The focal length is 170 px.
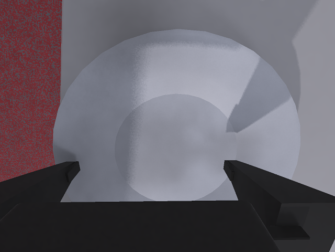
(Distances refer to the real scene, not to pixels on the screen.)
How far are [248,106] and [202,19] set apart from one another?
66mm

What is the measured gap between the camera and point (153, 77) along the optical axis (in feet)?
0.37

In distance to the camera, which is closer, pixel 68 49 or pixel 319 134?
pixel 68 49

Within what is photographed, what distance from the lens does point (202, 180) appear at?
14.9 cm

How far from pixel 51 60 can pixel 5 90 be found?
361 mm

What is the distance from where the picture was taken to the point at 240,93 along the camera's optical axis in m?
0.12

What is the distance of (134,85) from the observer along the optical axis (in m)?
0.12

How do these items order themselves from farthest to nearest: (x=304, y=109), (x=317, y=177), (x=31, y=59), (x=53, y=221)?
1. (x=31, y=59)
2. (x=317, y=177)
3. (x=304, y=109)
4. (x=53, y=221)

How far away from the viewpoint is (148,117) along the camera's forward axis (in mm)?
129

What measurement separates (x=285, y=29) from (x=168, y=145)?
0.377 ft

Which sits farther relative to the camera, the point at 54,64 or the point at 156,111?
the point at 54,64

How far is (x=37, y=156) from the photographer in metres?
1.18

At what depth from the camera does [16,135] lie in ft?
3.69

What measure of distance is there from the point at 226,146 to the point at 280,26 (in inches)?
3.59

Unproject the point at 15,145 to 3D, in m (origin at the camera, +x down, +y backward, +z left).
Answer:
(0.136, -1.150, 1.030)

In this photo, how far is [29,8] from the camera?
0.89m

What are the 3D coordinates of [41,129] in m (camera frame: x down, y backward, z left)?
(0.022, -1.112, 0.825)

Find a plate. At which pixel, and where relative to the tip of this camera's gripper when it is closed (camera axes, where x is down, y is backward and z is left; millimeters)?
(173,120), offset (-34, -4, -16)
